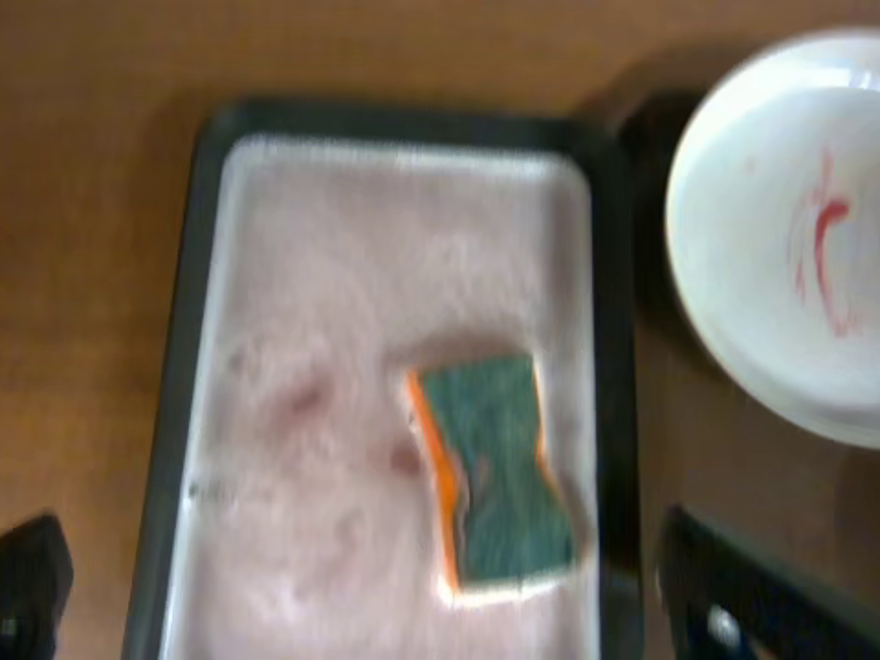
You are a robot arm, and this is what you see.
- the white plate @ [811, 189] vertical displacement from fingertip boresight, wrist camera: up 8 mm
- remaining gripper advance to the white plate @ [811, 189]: 217 mm
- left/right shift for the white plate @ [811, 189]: right 216 mm
